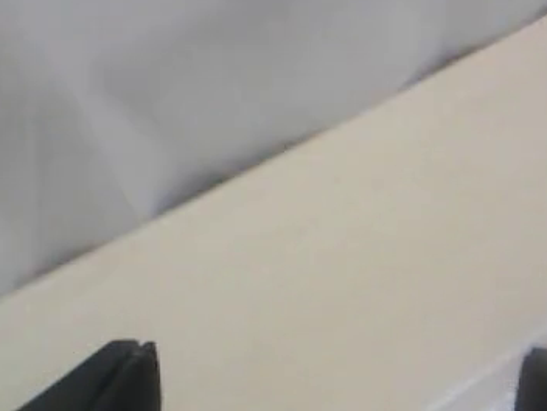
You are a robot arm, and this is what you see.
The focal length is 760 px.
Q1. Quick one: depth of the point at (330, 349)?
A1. The camera is 426 millimetres from the point at (330, 349).

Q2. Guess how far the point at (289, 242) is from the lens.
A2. The camera is 488 millimetres from the point at (289, 242).

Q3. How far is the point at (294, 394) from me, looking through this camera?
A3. The point at (294, 394) sits about 411 millimetres away.

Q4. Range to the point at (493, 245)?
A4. 446 millimetres.

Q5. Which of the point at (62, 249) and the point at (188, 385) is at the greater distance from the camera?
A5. The point at (62, 249) is the more distant one.

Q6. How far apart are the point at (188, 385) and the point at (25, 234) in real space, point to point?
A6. ~143 millimetres

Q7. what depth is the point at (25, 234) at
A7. About 486 millimetres from the camera.

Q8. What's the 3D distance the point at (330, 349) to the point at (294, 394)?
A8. approx 33 millimetres

